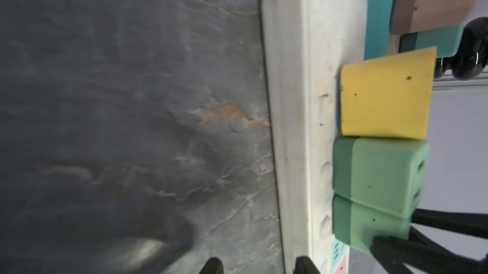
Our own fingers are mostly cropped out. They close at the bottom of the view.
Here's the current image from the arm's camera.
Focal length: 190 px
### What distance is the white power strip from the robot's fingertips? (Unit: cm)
11.6 centimeters

